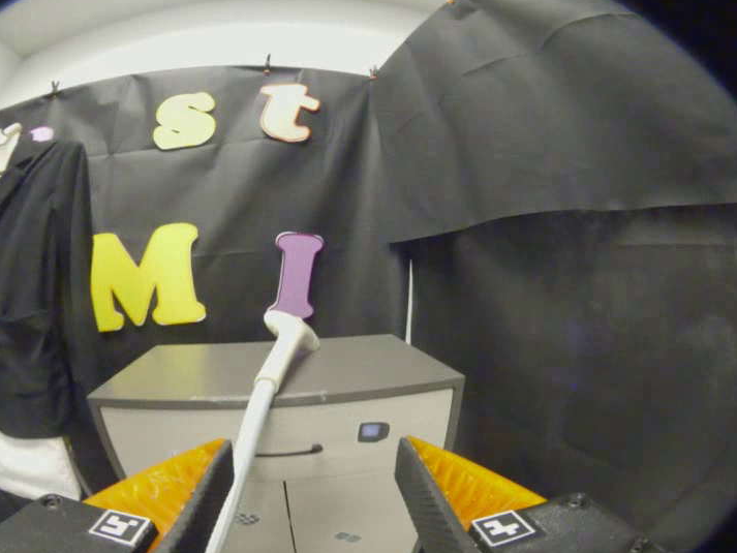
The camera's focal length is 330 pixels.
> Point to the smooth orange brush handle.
I can't answer that: there isn't a smooth orange brush handle in the photo.
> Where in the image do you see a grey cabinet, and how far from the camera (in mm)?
(x=324, y=371), 469 millimetres
